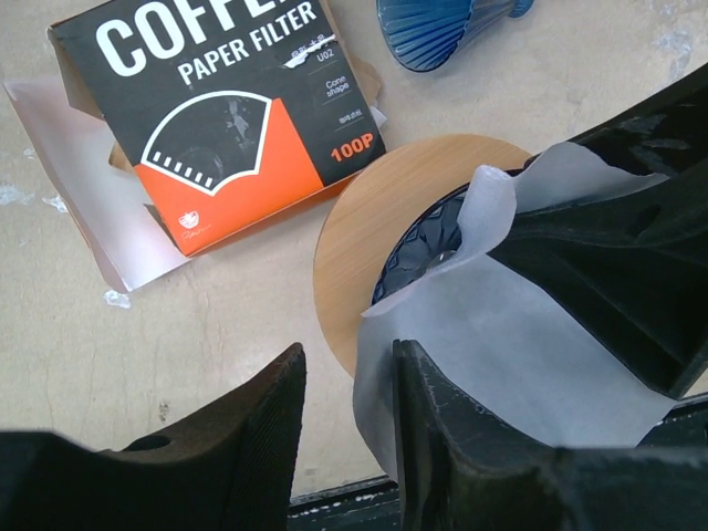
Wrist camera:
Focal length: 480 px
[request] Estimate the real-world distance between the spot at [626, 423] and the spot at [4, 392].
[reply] Approximately 37.3 centimetres.
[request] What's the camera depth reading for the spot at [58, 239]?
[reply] Approximately 31.7 centimetres.
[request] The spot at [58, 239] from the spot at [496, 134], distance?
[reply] Approximately 30.2 centimetres.
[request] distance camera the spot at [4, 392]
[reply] Approximately 33.1 centimetres.
